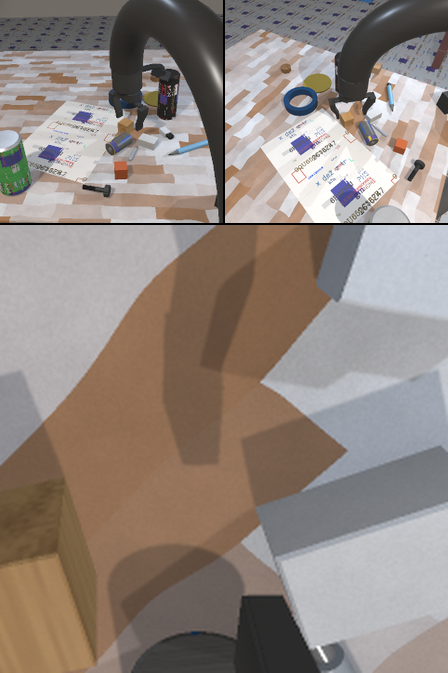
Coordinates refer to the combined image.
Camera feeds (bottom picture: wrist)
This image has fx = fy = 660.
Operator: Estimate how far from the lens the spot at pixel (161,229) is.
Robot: 12.4 centimeters.
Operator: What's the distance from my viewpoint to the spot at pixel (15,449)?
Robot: 14.0 centimeters.
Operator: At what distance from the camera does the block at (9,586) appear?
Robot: 12.1 centimeters.
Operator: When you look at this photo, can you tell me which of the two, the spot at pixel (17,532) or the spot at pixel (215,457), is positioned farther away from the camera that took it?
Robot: The spot at pixel (215,457).
